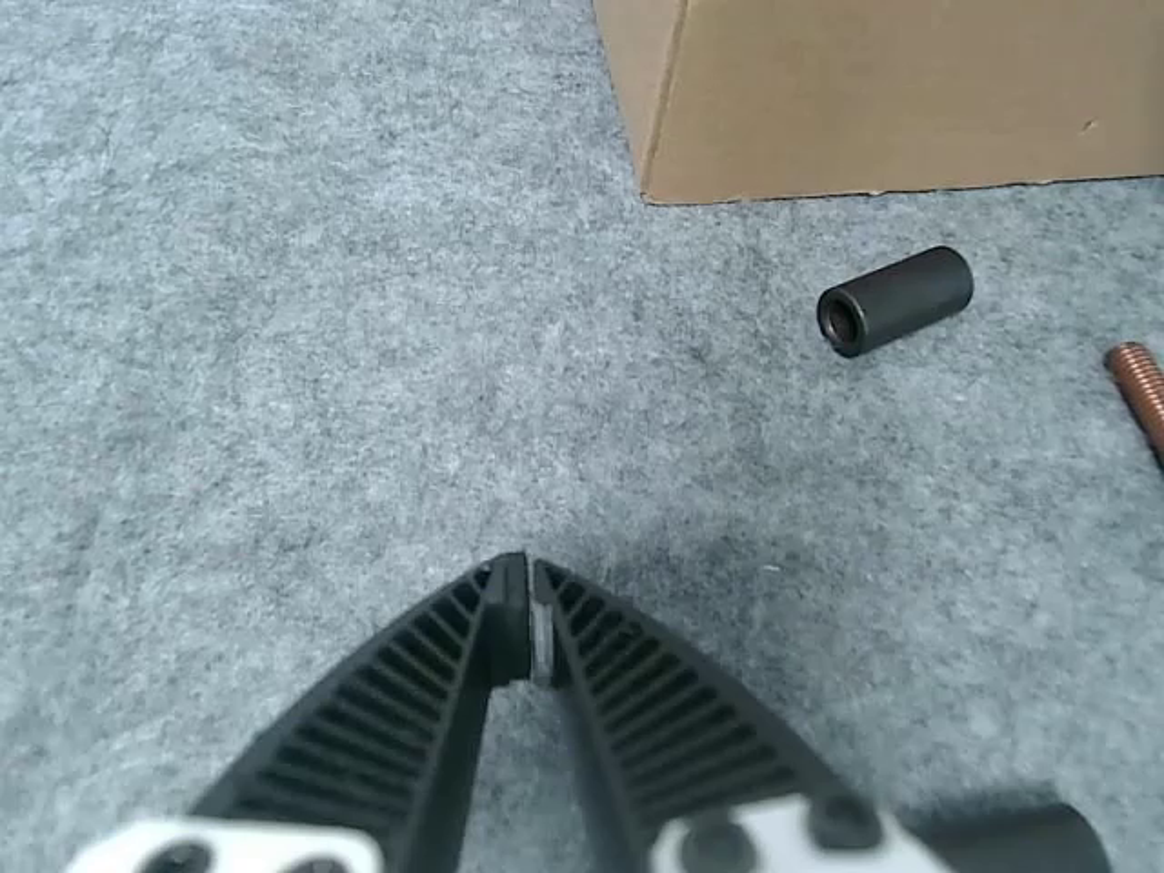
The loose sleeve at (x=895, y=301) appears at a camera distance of 19.8cm.
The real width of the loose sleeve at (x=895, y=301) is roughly 1.7cm.
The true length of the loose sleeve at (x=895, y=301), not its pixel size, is 3.8cm.
